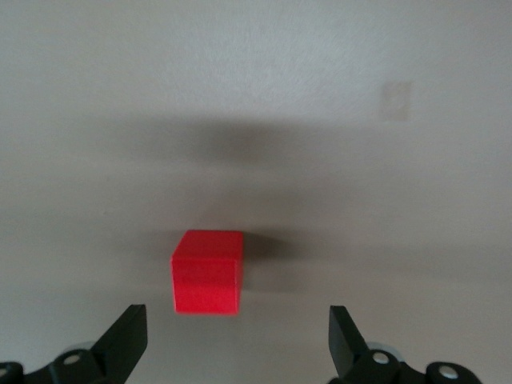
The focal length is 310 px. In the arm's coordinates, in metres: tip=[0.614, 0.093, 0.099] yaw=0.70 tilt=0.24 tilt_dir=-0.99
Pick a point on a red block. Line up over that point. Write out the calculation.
Red block: pixel (206, 256)
Spot straight below the gripper: (249, 224)
Error right in the image ≈ -0.029 m
Error up in the image ≈ -0.004 m
Image right, in the arm's axes = (cos(yaw), sin(yaw)) = (cos(0.70), sin(0.70)) = (0.765, 0.644)
Image up, in the arm's axes = (-sin(yaw), cos(yaw)) = (-0.644, 0.765)
Move = error right × image right + error up × image up = -0.029 × (0.765, 0.644) + (-0.004) × (-0.644, 0.765) = (-0.020, -0.022) m
New position = tip + move = (0.614, 0.093) + (-0.020, -0.022) = (0.594, 0.071) m
Length of the move = √((-0.020)² + (-0.022)²) = 0.030 m
Already lined up (within 0.02 m)? 0.030 ≥ 0.02, so no
